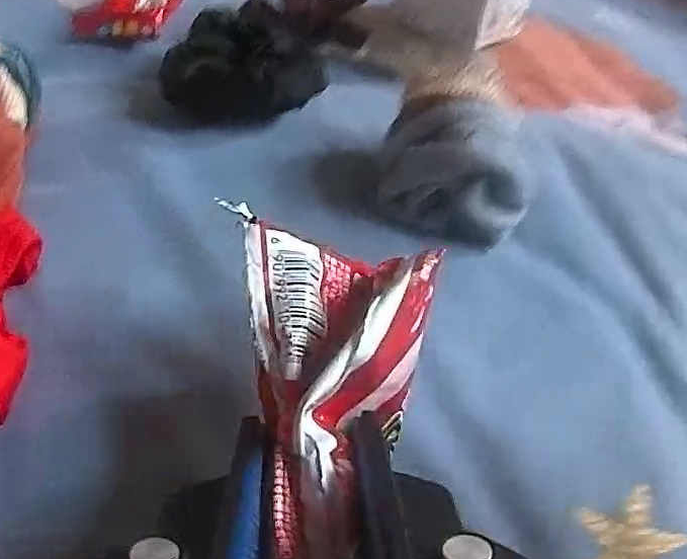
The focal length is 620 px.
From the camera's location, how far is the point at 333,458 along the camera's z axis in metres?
0.104

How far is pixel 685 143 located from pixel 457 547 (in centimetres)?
31.9

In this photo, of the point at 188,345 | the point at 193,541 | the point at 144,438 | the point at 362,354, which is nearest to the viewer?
the point at 193,541

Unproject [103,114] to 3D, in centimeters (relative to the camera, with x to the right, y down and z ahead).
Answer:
(-9.9, -6.9, 24.0)

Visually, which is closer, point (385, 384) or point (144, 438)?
point (385, 384)

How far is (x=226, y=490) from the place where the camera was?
0.092 m

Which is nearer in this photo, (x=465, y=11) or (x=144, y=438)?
(x=144, y=438)

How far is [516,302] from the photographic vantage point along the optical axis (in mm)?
198

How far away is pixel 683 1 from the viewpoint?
0.636 meters

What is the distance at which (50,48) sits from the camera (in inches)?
11.49

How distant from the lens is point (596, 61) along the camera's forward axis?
380 millimetres

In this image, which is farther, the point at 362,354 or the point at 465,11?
the point at 465,11

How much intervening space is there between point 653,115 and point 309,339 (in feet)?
1.023

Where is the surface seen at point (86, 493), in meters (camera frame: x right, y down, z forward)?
(-0.061, 0.051, 0.133)

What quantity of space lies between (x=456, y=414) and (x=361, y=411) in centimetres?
5.8

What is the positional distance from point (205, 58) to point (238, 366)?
0.139 m

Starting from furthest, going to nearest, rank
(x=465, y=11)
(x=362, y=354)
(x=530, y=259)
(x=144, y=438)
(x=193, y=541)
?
(x=465, y=11)
(x=530, y=259)
(x=144, y=438)
(x=362, y=354)
(x=193, y=541)

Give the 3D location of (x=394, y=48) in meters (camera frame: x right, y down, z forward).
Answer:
(0.028, -0.123, 0.315)

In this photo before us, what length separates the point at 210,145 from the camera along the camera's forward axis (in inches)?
9.05

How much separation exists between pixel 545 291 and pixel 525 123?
0.117 meters

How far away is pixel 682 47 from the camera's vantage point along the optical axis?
1.529 ft

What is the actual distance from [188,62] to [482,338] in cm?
15.8

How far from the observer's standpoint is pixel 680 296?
0.214m
